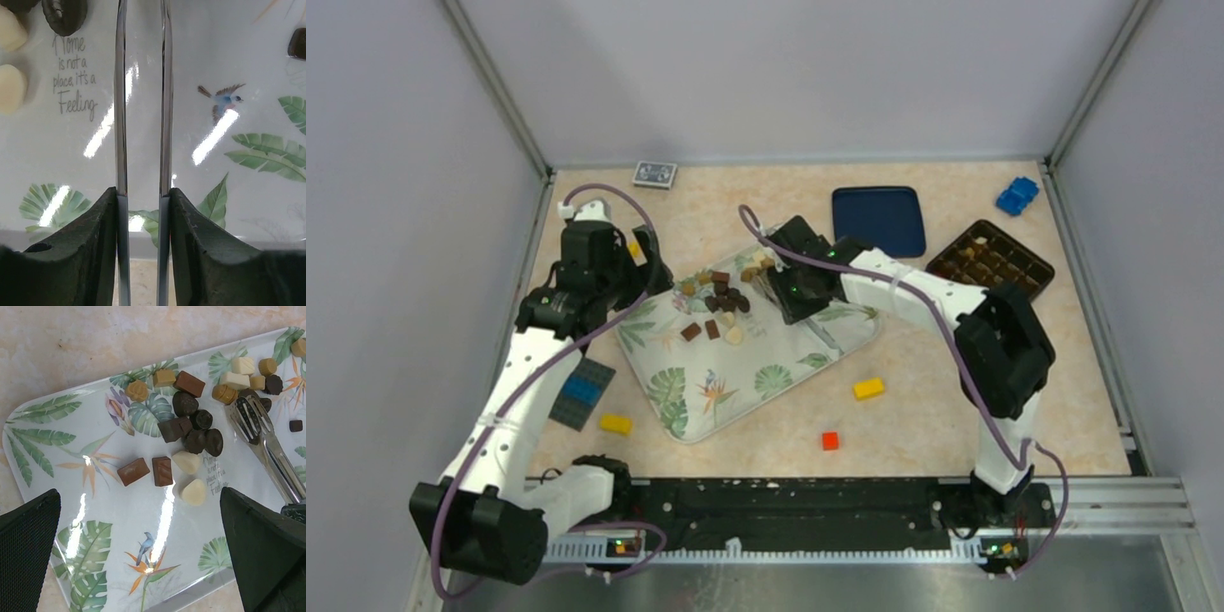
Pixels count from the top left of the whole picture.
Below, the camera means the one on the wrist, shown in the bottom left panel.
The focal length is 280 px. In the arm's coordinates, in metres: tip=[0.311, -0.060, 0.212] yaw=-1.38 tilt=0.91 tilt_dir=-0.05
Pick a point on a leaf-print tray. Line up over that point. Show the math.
Leaf-print tray: at (50, 433)
Spot straight below the gripper: (93, 475)
Gap right in the image ≈ -0.050 m
Gap up in the image ≈ 0.048 m
Image right, in the arm's axes = (cos(yaw), sin(yaw)) = (cos(-1.38), sin(-1.38)) = (0.190, -0.982)
Image up, in the arm's axes = (-sin(yaw), cos(yaw)) = (0.982, 0.190)
Move = gap right × image right + gap up × image up = -0.050 × (0.190, -0.982) + 0.048 × (0.982, 0.190) = (0.038, 0.058) m
Target = tip + move = (0.311, -0.060) + (0.038, 0.058) = (0.349, -0.002) m
Length of the move = √(0.038² + 0.058²) = 0.069 m
Lined up before moving (within 0.02 m)? 0.069 ≥ 0.02, so no
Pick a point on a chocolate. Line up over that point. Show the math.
Chocolate: at (190, 427)
Spot straight below the gripper: (93, 475)
Gap right in the image ≈ 0.117 m
Gap up in the image ≈ 0.060 m
Image right, in the arm's axes = (cos(yaw), sin(yaw)) = (cos(-1.38), sin(-1.38)) = (0.190, -0.982)
Image up, in the arm's axes = (-sin(yaw), cos(yaw)) = (0.982, 0.190)
Move = gap right × image right + gap up × image up = 0.117 × (0.190, -0.982) + 0.060 × (0.982, 0.190) = (0.081, -0.103) m
Target = tip + move = (0.311, -0.060) + (0.081, -0.103) = (0.392, -0.163) m
Length of the move = √(0.081² + (-0.103)²) = 0.131 m
Lined up before moving (within 0.02 m)? 0.131 ≥ 0.02, so no
